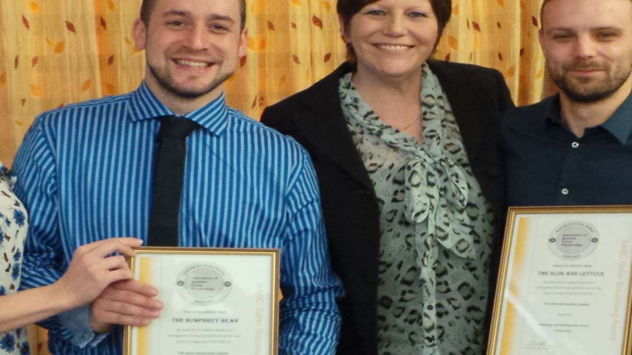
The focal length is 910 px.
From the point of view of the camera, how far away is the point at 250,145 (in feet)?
6.67

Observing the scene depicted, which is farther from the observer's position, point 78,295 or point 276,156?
point 276,156

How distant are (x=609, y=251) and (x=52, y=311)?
44.7 inches

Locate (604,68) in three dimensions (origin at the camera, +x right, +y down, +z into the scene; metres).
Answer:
(0.65, -0.25, 2.06)

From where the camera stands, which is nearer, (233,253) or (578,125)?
(233,253)

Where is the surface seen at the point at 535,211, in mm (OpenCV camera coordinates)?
(474, 73, 1973)

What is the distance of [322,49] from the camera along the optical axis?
3.26m

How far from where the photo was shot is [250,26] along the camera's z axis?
3263 millimetres

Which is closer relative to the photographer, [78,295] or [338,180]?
[78,295]

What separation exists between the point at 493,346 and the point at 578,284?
0.73 ft

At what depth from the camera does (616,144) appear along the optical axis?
2.06 meters

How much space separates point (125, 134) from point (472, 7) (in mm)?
1645

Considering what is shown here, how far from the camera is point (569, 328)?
191 cm

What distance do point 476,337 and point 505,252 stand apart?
0.32m

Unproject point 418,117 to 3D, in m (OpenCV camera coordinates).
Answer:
(0.26, -0.15, 2.33)

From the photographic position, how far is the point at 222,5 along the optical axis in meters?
1.98

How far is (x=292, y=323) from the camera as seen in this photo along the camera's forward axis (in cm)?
204

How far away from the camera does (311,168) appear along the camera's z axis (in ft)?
6.95

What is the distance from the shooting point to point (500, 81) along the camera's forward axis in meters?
2.47

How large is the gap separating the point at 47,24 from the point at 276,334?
1910mm

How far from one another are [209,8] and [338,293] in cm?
74
